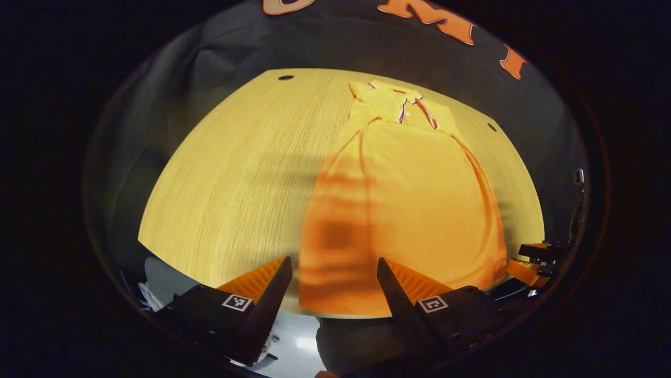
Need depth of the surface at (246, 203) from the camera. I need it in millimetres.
about 175 millimetres
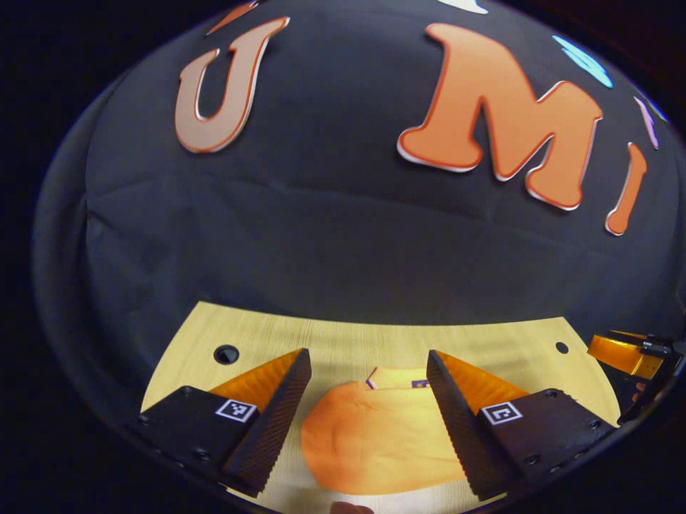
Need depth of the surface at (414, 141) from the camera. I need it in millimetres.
about 233 millimetres
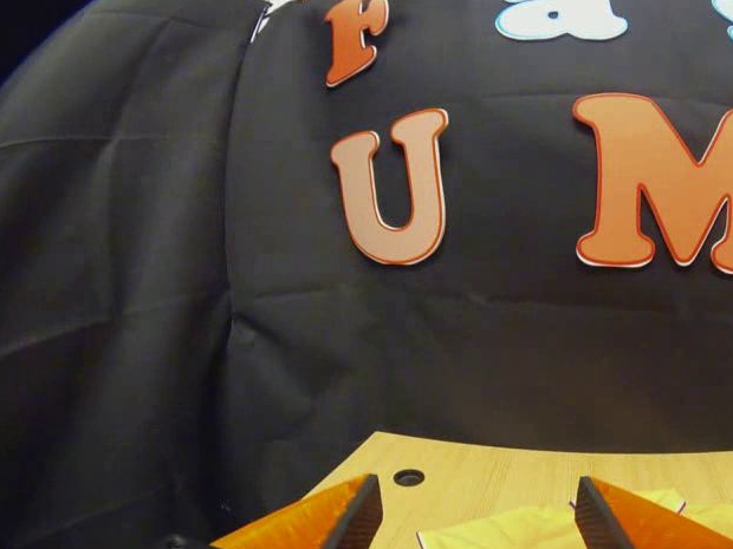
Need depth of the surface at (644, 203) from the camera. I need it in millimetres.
about 454 millimetres
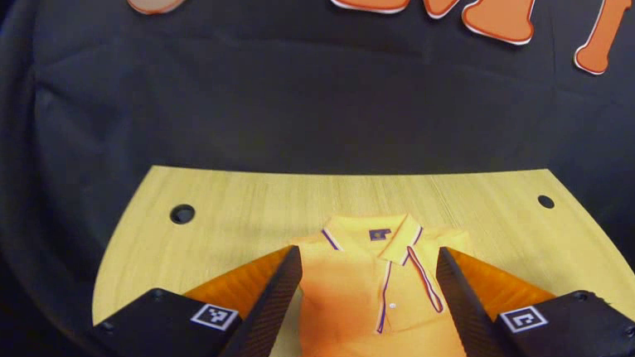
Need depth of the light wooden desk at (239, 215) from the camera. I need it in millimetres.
about 512 millimetres
